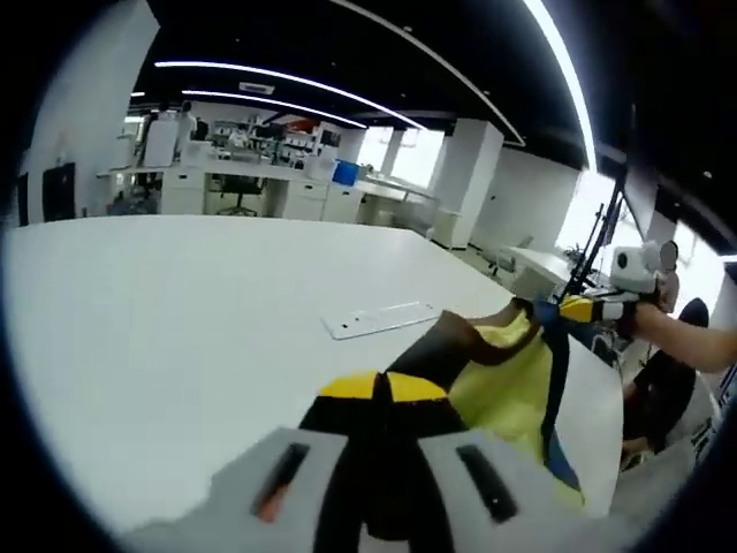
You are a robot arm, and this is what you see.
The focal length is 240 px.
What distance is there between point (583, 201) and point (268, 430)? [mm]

It's about 5310 mm.

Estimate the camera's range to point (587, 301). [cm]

Approximately 22.7 cm.

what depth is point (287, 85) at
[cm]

413.4 cm.

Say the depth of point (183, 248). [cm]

The depth is 43.8 cm.

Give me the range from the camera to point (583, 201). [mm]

The depth is 3306 mm.

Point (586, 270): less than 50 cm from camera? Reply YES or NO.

NO

